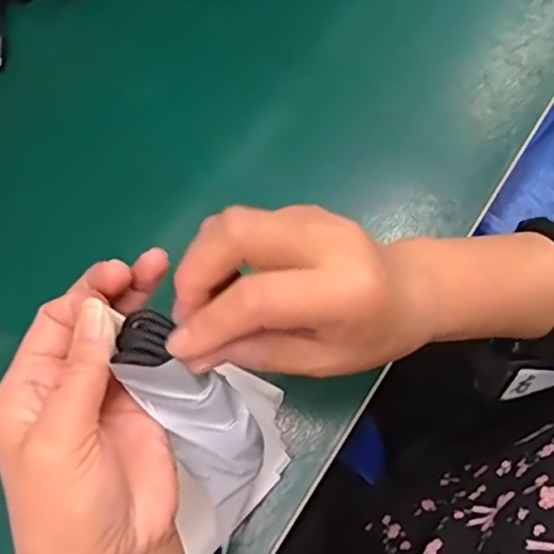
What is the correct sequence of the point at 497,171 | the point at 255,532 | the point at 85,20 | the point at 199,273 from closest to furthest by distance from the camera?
1. the point at 199,273
2. the point at 255,532
3. the point at 497,171
4. the point at 85,20

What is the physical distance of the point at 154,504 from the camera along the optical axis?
246mm

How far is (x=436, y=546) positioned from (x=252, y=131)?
356mm

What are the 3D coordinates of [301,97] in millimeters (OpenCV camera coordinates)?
(21, -150, 499)

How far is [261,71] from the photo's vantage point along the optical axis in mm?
504

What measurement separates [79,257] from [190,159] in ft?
0.416

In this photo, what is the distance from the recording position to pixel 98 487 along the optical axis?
22.2cm

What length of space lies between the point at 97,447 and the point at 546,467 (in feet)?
0.623

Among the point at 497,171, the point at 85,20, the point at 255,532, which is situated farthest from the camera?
the point at 85,20

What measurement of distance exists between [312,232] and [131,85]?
35.3cm

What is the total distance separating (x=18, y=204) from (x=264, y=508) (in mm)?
324

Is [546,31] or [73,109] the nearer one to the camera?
[546,31]

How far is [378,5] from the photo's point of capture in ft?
1.576

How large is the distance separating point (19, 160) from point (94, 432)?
0.356 meters

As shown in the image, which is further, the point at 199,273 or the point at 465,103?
the point at 465,103

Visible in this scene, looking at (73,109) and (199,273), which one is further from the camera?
(73,109)

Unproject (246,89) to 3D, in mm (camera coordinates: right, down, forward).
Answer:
(-26, -161, 511)

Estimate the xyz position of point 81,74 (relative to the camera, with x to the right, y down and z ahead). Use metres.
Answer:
(-0.166, -0.173, 0.511)

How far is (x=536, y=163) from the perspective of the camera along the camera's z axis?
1.227 metres

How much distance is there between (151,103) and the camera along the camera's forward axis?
0.525m

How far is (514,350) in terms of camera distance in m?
0.346

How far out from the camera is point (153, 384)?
0.823 ft

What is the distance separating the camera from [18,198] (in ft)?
1.693
